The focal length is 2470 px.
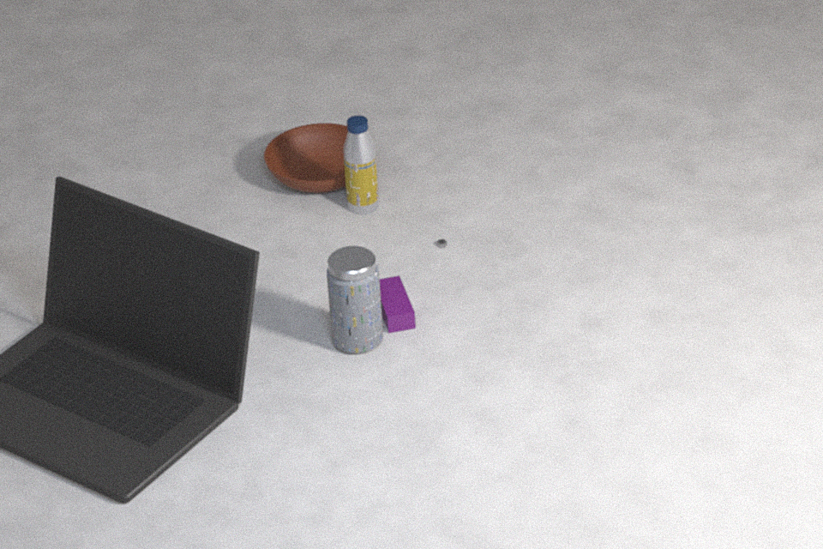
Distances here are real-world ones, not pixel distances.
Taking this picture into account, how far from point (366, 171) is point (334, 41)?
20.15 inches

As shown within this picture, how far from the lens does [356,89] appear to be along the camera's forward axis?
3.86m

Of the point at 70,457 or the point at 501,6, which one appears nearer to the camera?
the point at 70,457

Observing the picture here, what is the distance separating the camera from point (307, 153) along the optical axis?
3.69 m

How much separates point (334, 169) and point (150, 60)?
46.5cm

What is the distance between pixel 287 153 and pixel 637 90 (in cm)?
56.0

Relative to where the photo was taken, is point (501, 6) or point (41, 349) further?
point (501, 6)

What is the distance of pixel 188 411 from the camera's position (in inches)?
125.74

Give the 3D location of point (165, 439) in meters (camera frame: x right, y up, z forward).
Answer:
(-0.313, -0.210, 3.150)

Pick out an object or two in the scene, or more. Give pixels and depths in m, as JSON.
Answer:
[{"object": "block", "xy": [396, 305], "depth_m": 3.336}, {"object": "bottle", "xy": [360, 167], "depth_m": 3.523}]

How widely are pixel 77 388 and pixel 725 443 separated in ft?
2.78

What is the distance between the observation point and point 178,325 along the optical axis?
3.23 meters

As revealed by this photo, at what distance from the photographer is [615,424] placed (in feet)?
10.34

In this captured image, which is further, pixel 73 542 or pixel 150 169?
pixel 150 169

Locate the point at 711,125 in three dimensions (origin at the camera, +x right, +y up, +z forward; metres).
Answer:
(0.453, 0.224, 3.721)

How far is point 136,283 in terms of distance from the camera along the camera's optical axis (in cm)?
325.9

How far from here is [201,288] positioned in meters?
3.20

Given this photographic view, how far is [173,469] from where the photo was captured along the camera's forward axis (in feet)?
10.23
